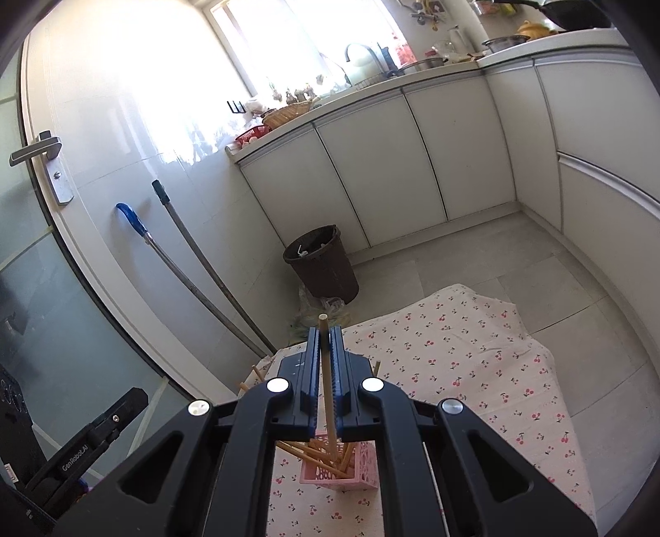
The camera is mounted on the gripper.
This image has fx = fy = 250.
Between the dark brown bin at [324, 264] and pixel [352, 376], the distance is 89.9cm.
The range from the camera to pixel [300, 88] is 131.4cm.
Between pixel [340, 193] and pixel [300, 88], the distance is 89.6cm.
Of the two, the dark brown bin at [324, 264] and pixel [210, 321], the one nearest the camera is pixel [210, 321].
By my estimate, pixel [352, 376] is 8.0cm from the camera.
